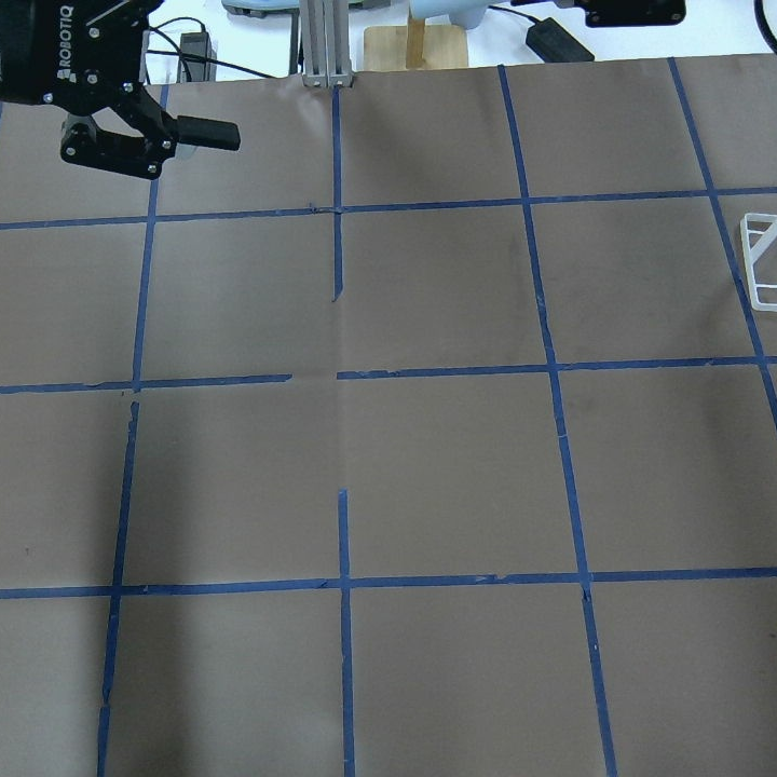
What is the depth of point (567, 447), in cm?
83.2
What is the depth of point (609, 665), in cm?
74.1
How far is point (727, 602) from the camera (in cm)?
75.7
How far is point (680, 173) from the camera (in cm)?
97.7
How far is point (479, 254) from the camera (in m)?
0.94
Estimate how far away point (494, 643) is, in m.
0.75
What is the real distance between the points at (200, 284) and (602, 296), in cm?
49.3
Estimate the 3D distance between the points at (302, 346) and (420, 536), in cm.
26.5
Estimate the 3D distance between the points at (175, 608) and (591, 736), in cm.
42.6
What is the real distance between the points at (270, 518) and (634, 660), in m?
0.39
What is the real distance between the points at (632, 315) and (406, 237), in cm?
28.9
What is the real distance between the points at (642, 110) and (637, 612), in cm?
67.0
